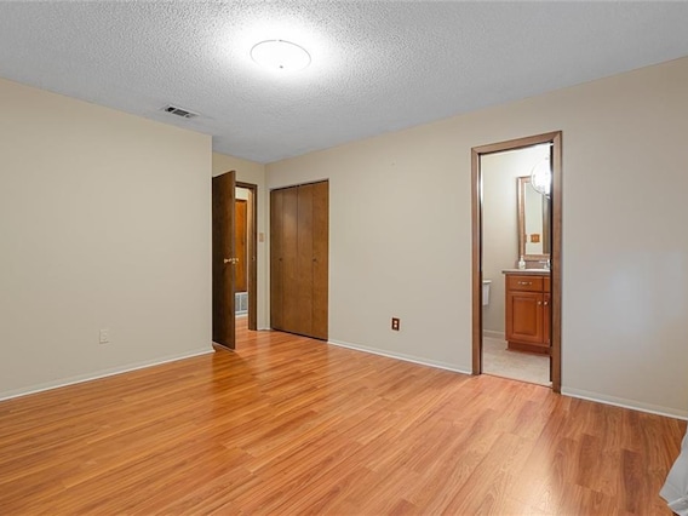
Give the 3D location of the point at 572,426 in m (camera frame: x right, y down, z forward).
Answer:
(1.48, 1.10, 2.27)

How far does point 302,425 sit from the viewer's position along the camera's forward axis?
2.30 meters

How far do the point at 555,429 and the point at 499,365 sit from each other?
54.6 inches

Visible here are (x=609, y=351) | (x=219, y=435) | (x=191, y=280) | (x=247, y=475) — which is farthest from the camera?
(x=191, y=280)

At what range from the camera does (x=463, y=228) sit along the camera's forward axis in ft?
11.0

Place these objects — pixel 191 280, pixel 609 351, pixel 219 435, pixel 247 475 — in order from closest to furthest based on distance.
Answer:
pixel 247 475, pixel 219 435, pixel 609 351, pixel 191 280

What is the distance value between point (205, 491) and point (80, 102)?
3303 millimetres

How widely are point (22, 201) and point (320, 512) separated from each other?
126 inches

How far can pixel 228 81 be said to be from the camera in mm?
2751

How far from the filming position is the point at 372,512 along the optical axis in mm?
1530

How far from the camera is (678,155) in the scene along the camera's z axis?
2376 millimetres

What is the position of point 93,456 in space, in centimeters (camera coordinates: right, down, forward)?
(-139, 110, 199)

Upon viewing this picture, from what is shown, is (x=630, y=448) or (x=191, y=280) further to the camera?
(x=191, y=280)

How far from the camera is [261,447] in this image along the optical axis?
6.73 feet

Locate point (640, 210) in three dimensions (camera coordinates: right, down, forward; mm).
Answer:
(2125, -343, 2503)

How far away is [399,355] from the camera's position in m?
3.83

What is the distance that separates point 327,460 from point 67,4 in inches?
111

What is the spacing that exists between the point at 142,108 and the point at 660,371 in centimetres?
468

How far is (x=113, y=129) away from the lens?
10.9ft

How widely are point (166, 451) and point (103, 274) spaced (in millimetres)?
1983

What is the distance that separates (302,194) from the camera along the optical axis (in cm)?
491

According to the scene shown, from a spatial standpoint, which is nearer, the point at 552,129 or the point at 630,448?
the point at 630,448

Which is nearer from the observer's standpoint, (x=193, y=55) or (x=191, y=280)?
(x=193, y=55)
